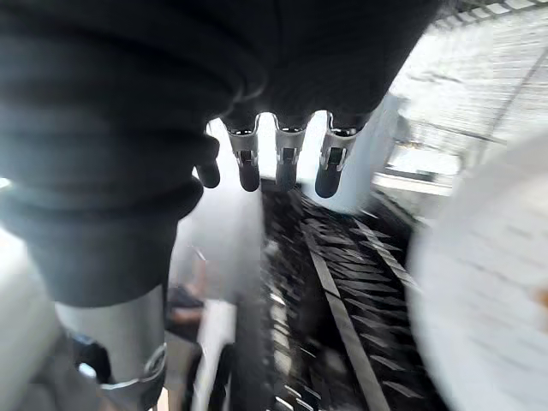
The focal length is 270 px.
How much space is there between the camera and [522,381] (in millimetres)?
187

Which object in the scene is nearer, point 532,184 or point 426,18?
point 426,18

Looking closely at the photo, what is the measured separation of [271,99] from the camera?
0.265 ft

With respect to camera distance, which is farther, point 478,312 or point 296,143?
point 478,312

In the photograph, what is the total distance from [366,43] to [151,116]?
0.174 ft

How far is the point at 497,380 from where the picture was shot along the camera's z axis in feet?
0.638

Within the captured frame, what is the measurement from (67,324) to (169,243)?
32 mm

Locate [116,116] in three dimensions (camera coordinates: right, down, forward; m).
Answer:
(-0.024, -0.017, 0.046)

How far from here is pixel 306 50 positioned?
6.4cm

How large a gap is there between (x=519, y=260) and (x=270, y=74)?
0.232m

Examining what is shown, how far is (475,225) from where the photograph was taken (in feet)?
0.679

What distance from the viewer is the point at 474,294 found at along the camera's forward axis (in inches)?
8.26

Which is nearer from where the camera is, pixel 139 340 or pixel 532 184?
pixel 139 340

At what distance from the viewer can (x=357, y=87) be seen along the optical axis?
7.8 centimetres

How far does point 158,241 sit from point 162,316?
30 mm

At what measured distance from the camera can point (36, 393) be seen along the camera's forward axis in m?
0.148

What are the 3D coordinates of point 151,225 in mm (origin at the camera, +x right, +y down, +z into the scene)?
(-25, 1, 61)

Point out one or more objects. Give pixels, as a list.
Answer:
- plate (488, 292)
